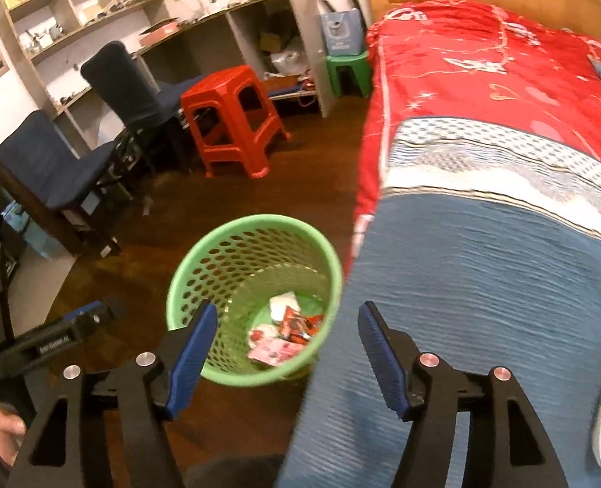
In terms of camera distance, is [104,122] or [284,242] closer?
[284,242]

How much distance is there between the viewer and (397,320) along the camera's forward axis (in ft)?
0.657

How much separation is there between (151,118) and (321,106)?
909 mm

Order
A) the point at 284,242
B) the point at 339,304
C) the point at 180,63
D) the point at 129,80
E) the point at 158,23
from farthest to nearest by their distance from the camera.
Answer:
the point at 180,63
the point at 158,23
the point at 129,80
the point at 284,242
the point at 339,304

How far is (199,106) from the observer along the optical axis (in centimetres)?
98.5

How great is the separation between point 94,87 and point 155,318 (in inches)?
47.69

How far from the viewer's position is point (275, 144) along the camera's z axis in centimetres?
133.1

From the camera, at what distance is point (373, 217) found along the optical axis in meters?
0.306

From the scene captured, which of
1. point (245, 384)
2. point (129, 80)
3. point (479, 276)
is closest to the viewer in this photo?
point (479, 276)

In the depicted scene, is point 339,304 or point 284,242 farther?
point 284,242

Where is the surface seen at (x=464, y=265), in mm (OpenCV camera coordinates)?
(140, 19, 200)

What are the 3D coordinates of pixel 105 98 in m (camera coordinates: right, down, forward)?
(-1.017, -0.762, 0.993)

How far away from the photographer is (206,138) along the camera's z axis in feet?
3.941

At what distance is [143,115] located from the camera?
1.102 metres

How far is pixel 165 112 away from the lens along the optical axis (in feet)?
3.558

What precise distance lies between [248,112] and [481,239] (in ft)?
4.273

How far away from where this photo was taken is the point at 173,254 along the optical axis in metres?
1.049

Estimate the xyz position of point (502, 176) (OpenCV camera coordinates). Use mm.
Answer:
(234, -75, 241)

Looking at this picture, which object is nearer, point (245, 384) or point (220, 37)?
point (245, 384)

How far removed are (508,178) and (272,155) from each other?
116.4 centimetres

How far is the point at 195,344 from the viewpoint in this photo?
0.277ft

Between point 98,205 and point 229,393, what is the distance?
1444 mm

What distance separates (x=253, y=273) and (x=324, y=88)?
1.241 metres
